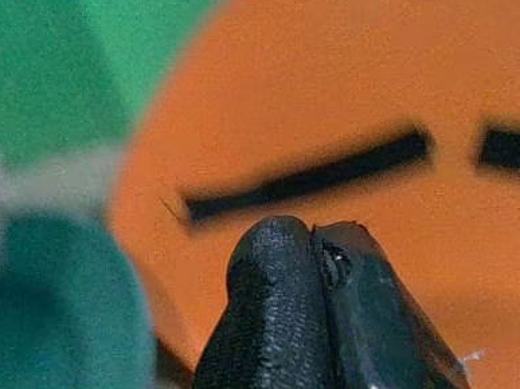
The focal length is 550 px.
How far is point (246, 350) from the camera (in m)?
0.063
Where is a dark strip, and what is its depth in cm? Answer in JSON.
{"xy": [401, 150], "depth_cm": 18.5}
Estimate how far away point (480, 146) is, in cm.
17.1
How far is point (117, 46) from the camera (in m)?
0.308
